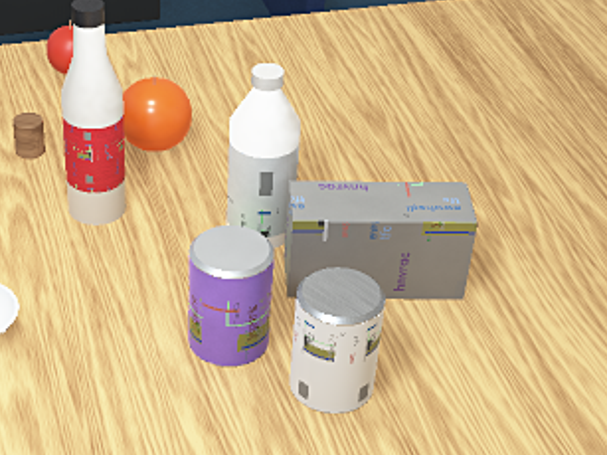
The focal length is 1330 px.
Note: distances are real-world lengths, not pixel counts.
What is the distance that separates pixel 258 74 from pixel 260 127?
49mm

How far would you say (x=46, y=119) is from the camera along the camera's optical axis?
150.2cm

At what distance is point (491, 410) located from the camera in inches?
45.97

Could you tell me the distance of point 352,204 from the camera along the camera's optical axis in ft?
4.08

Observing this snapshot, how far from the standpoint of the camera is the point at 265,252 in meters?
1.15

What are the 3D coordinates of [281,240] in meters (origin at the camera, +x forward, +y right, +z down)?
(1.336, -0.022, 0.013)

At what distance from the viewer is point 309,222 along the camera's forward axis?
1.22 metres

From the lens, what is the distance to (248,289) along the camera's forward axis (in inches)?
44.73

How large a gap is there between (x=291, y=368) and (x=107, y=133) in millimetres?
310

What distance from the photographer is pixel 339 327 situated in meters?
1.09

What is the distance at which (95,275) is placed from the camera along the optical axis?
50.50 inches

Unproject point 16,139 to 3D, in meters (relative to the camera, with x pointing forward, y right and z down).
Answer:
(1.426, -0.309, -0.096)

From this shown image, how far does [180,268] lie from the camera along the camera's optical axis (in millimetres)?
1301

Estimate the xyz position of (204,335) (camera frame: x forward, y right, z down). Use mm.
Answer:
(1170, -87, 95)

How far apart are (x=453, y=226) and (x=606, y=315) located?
0.18 meters
